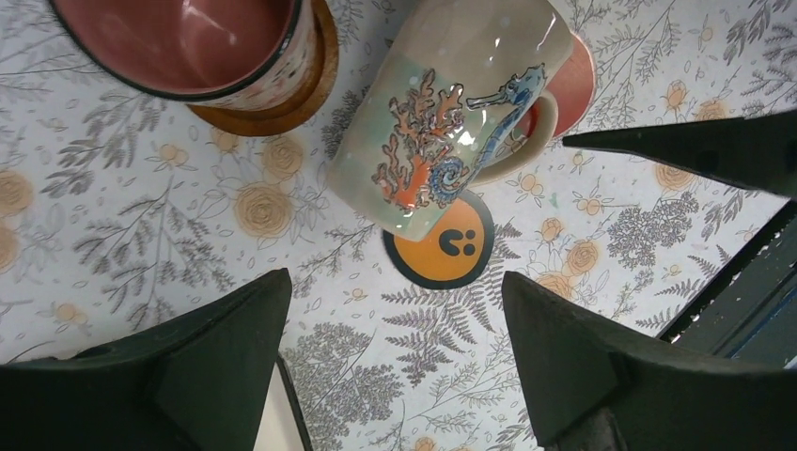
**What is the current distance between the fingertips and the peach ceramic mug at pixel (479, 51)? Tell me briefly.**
Estimated at 12.2 centimetres.

